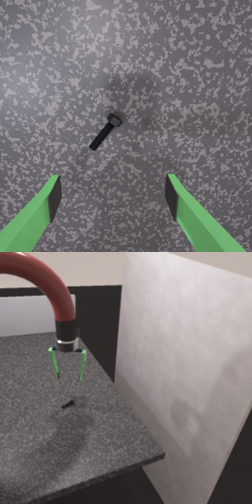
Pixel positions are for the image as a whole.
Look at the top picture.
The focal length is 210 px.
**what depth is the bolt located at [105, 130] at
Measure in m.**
0.233m

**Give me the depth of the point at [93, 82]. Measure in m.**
0.225m

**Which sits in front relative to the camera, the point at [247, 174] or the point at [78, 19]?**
the point at [78, 19]

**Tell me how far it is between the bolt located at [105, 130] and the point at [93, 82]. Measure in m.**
0.055m

